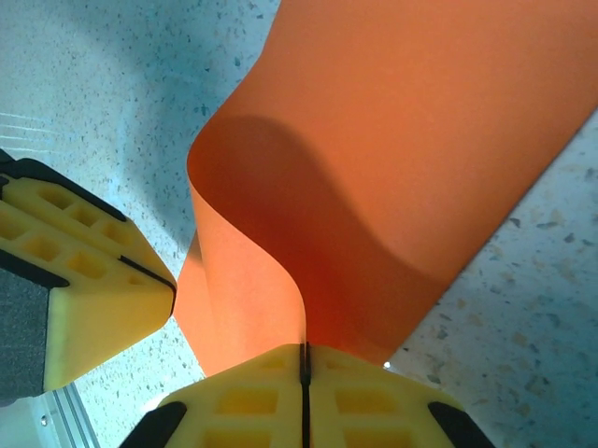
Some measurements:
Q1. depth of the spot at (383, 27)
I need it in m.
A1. 0.094 meters

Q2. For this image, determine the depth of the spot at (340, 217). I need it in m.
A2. 0.105 meters

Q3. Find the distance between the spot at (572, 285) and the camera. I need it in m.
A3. 0.070 meters

